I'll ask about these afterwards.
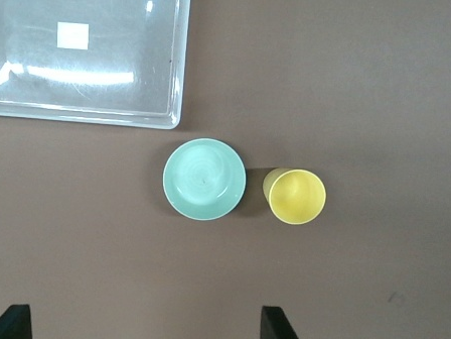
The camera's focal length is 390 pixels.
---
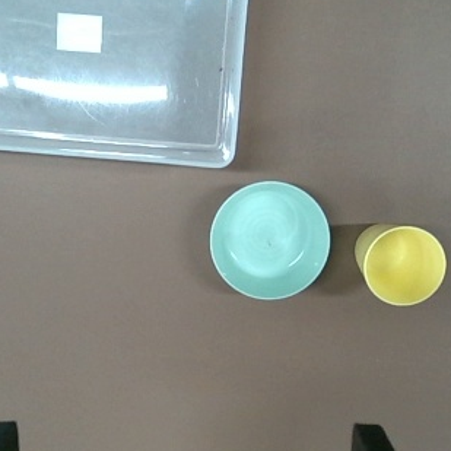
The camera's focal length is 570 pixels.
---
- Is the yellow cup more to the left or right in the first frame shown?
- right
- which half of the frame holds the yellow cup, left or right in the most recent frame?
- right
